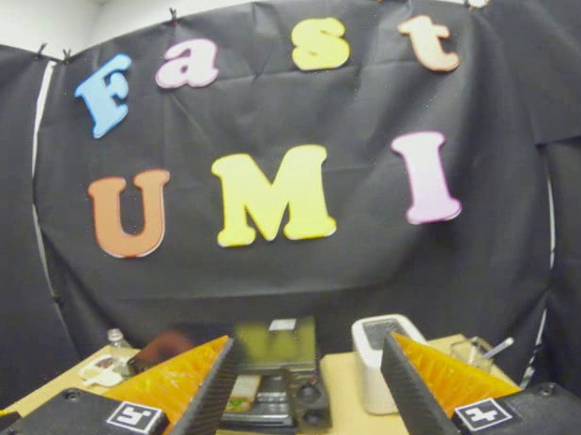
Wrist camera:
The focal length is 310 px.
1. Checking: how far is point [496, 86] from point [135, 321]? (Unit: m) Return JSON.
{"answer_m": 1.537}
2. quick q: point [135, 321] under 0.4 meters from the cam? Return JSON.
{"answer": false}
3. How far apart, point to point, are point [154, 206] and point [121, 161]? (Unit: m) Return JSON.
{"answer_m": 0.212}
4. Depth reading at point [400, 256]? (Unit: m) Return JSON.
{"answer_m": 0.830}
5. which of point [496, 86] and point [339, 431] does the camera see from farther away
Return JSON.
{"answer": "point [496, 86]"}
